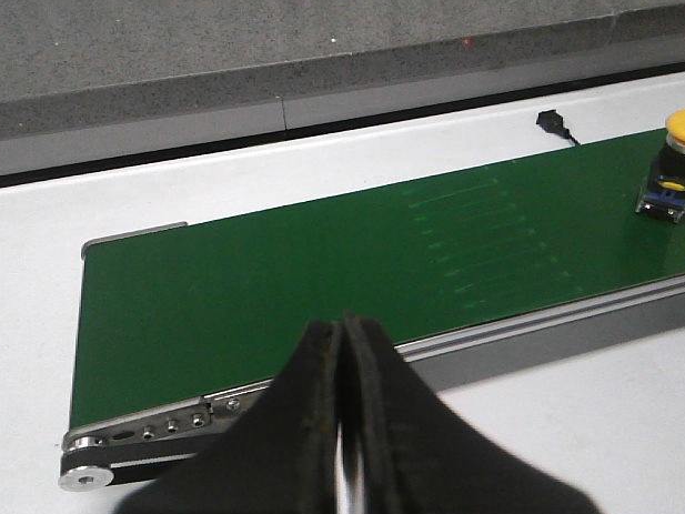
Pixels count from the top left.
the surface at column 98, row 231 → the surface at column 116, row 415 length	9.9 inches
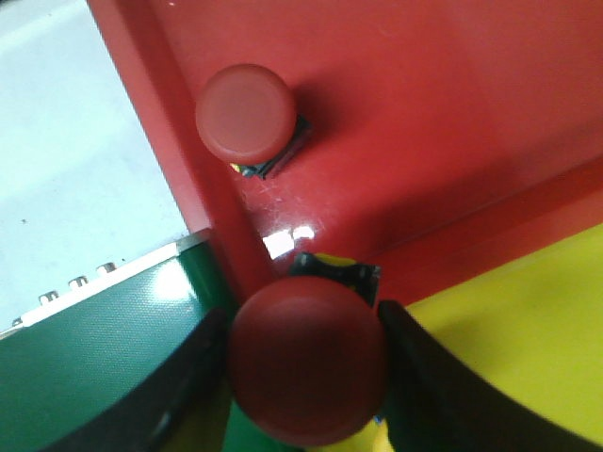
the surface at column 43, row 114 → the surface at column 399, row 424 length	10.5 inches
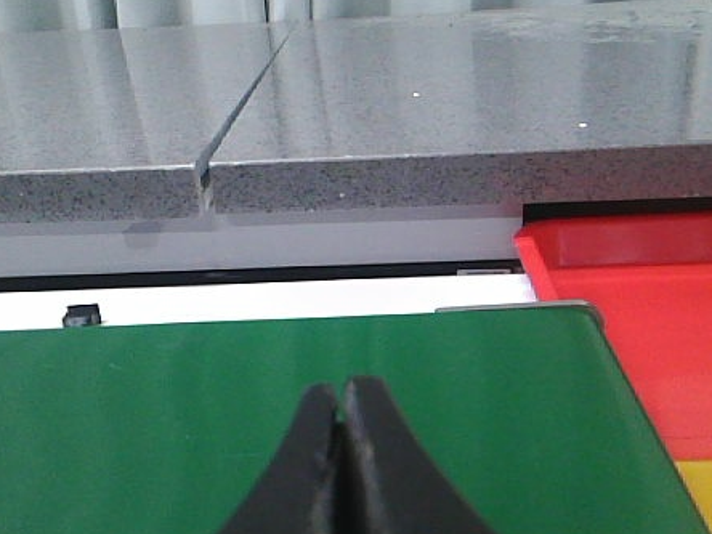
the surface at column 108, row 222 → the surface at column 97, row 343 length	7.8 inches
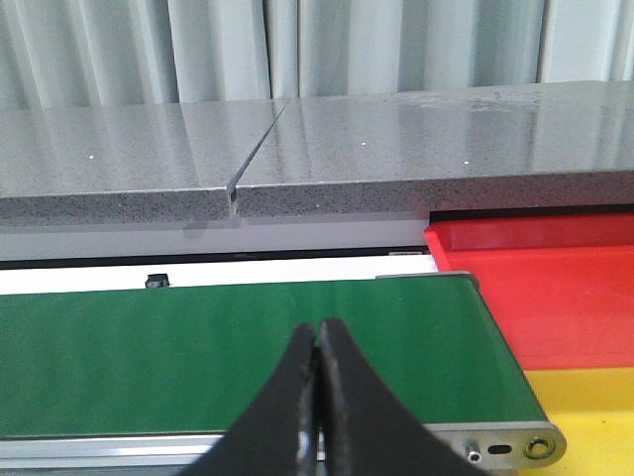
the surface at column 59, row 28 → the surface at column 236, row 42 length	16.7 inches
